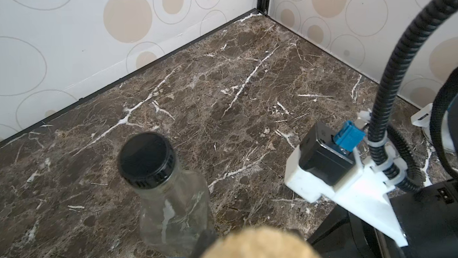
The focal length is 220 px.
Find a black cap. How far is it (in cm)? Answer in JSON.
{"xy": [147, 160], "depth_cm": 11.8}
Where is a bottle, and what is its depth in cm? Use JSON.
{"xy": [173, 193], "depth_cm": 14.2}
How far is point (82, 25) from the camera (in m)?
0.429
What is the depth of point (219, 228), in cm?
34.8
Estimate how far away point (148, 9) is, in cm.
50.4
